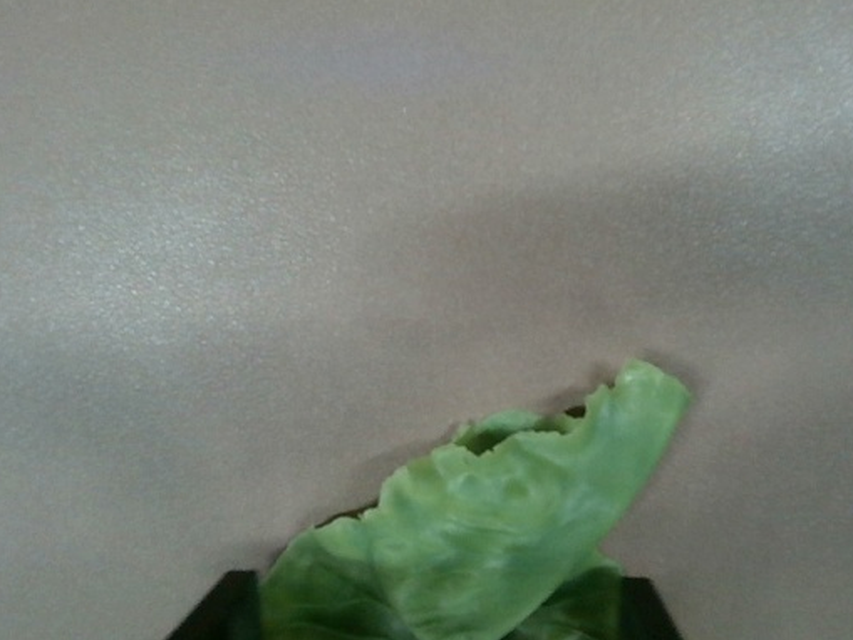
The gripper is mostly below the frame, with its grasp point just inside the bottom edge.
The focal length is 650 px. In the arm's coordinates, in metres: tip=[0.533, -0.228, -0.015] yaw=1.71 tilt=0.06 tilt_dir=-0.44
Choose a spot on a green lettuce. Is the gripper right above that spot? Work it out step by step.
Green lettuce: pixel (475, 603)
Where the gripper would land: (438, 611)
Gap right in the image ≈ 0.011 m
Gap up in the image ≈ 0.018 m
Image right, in the arm's axes = (cos(yaw), sin(yaw)) = (cos(1.71), sin(1.71)) = (-0.139, 0.990)
Image up, in the arm's axes = (-sin(yaw), cos(yaw)) = (-0.990, -0.139)
Move = gap right × image right + gap up × image up = 0.011 × (-0.139, 0.990) + 0.018 × (-0.990, -0.139) = (-0.019, 0.008) m
New position = tip + move = (0.533, -0.228) + (-0.019, 0.008) = (0.514, -0.220) m
Distance to move = √((-0.019)² + 0.008²) = 0.021 m
Lined up (within 0.02 m)? 0.021 ≥ 0.02, so no
